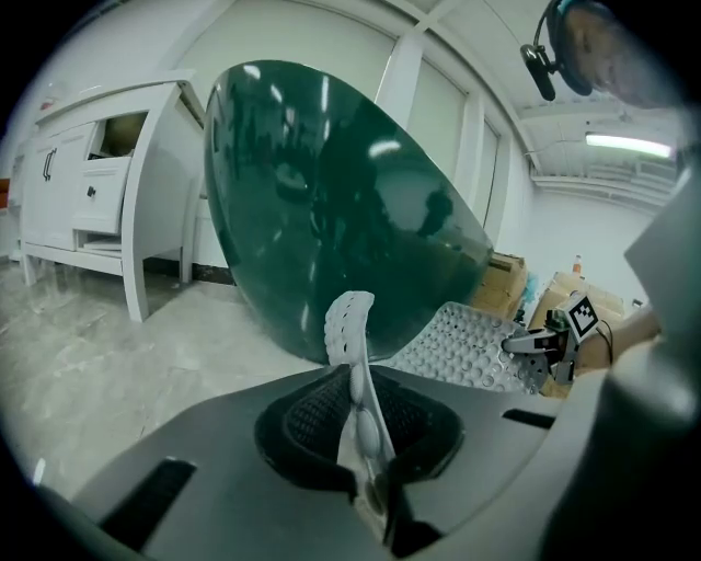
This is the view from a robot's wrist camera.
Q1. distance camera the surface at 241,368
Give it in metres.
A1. Depth: 0.351 m.

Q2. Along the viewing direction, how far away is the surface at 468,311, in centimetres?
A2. Around 35.6 cm.

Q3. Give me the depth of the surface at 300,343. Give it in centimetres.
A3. I'd estimate 41.2 cm.

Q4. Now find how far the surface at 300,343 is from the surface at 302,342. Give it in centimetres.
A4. roughly 1.1 cm

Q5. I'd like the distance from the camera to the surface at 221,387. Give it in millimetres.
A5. It's about 278 mm away.

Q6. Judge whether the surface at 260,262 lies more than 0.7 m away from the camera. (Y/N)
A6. N

